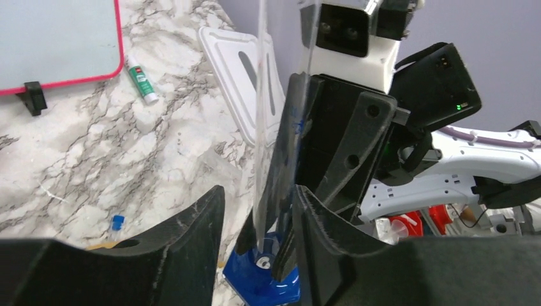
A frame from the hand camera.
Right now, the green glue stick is 37.5 cm from the gripper tips.
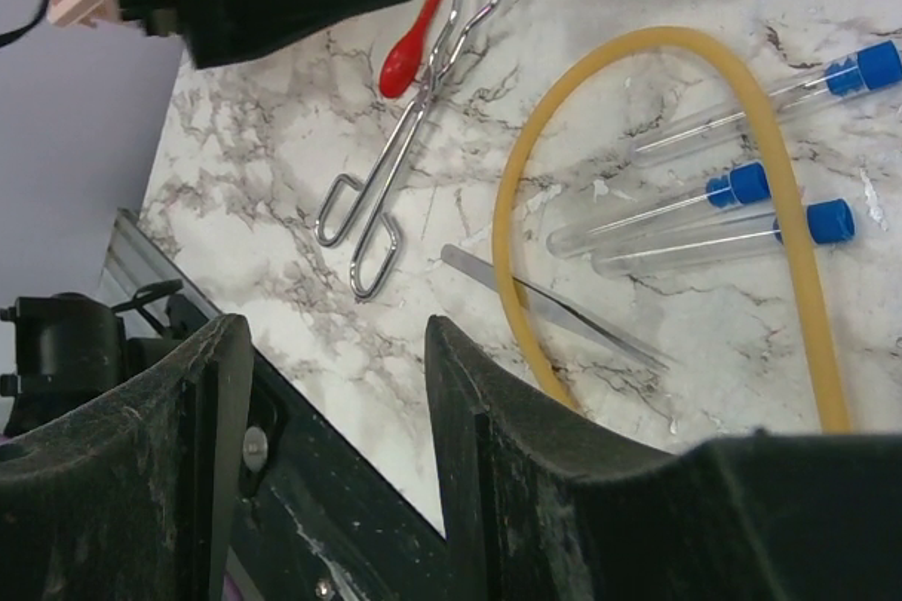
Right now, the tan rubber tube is 18.5 cm from the gripper tips.
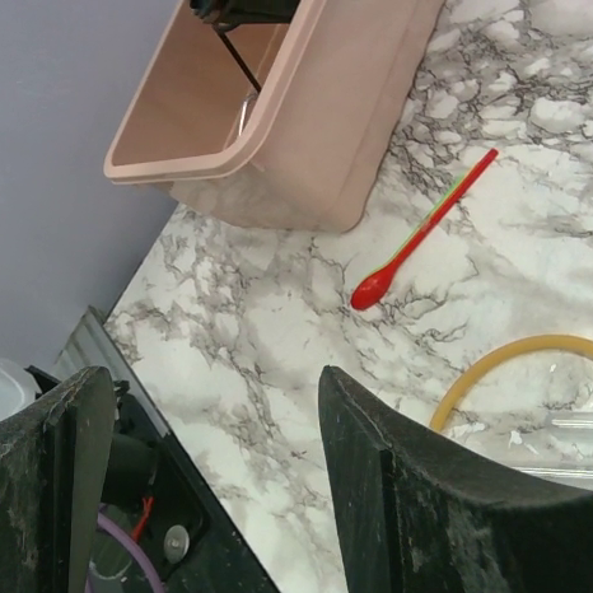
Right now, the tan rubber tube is 23.1 cm from the gripper tips.
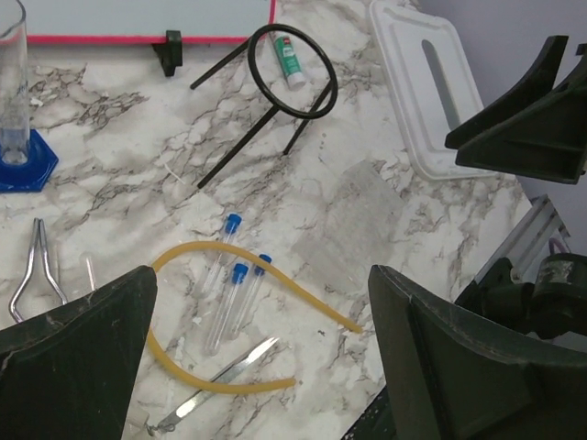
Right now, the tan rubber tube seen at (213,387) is 21.5 cm from the gripper tips.
